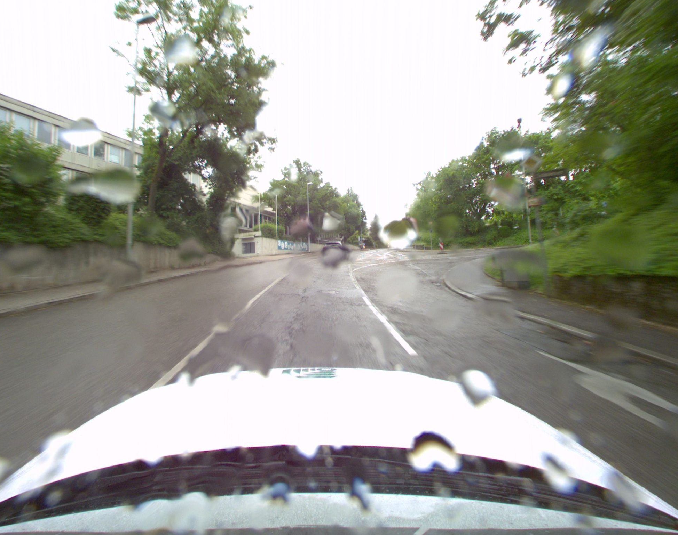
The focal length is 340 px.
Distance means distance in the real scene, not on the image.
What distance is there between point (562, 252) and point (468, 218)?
108 ft

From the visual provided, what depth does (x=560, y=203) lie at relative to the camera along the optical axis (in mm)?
36491

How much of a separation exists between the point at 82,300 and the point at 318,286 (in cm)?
707

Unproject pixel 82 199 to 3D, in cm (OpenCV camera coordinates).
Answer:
(-974, -253, 1163)

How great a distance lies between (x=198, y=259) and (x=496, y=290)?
708 inches

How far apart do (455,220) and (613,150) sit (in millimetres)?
33859

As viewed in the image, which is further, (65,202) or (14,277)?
(65,202)

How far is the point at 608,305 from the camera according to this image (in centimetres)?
751

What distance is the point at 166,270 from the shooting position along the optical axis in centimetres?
1731

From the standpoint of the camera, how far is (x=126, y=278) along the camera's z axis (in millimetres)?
13171

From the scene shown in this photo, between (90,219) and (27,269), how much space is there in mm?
3568

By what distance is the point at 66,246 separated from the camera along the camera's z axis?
34.2 ft

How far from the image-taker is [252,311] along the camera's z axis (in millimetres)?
7539

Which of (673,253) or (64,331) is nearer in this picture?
(64,331)

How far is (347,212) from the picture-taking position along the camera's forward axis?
7757 cm

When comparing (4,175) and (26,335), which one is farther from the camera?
(4,175)

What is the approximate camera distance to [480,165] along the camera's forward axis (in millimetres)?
41840

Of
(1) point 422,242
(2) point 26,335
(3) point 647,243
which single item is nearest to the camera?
(2) point 26,335

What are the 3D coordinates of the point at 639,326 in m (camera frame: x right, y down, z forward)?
(5.08, 0.96, 6.49)

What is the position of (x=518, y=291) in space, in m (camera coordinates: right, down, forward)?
(4.90, 0.61, 10.09)

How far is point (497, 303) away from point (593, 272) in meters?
2.02

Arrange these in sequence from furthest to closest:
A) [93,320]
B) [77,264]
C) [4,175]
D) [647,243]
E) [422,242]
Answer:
1. [422,242]
2. [77,264]
3. [4,175]
4. [647,243]
5. [93,320]

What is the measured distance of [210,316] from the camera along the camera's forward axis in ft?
22.7
